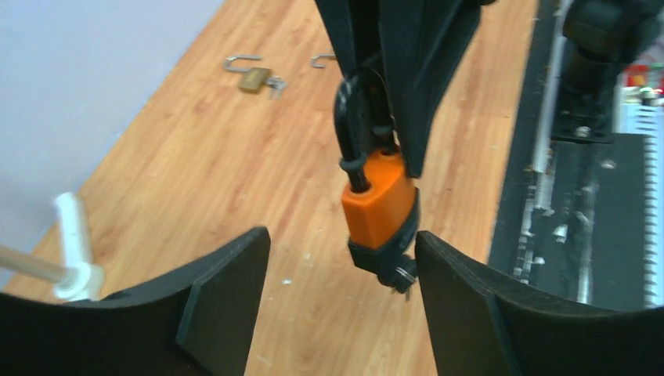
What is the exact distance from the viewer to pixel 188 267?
97mm

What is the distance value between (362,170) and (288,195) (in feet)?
1.265

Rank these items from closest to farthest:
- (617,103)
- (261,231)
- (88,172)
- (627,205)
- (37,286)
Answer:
1. (261,231)
2. (627,205)
3. (617,103)
4. (37,286)
5. (88,172)

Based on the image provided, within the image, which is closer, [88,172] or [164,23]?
[88,172]

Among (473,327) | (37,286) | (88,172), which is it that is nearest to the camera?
(473,327)

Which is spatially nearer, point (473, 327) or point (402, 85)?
point (473, 327)

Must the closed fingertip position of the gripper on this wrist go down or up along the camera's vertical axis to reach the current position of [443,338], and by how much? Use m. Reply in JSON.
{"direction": "down", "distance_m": 0.026}

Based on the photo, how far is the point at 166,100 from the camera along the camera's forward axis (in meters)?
0.698

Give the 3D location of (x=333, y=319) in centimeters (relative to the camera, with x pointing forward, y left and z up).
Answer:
(39.7, 0.6, -15.0)

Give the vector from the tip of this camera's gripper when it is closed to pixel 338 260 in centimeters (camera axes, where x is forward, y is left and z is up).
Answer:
(28.2, -0.2, -6.9)

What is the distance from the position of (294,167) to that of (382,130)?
39.7 cm

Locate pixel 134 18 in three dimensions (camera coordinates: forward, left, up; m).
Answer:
(0.660, 0.403, 0.342)

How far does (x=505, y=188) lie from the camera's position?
425mm

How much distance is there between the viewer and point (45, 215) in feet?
1.939

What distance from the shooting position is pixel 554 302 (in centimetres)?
6.9

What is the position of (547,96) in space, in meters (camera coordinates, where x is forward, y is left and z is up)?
(0.471, -0.295, 0.133)

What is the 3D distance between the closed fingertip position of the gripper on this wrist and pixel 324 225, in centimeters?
31.2

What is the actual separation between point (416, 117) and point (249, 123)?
51.0cm

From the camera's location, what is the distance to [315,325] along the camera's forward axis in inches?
15.70

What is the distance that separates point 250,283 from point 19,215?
66.5cm

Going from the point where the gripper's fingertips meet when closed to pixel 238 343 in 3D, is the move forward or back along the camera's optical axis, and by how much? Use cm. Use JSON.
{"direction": "back", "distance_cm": 4.0}

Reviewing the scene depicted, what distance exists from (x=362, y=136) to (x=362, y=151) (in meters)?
0.012

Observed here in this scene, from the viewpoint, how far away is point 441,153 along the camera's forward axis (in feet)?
1.540

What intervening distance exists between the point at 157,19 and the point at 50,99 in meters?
0.272

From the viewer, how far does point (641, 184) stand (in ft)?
1.244

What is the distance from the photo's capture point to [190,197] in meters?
0.547

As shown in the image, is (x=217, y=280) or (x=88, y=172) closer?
(x=217, y=280)
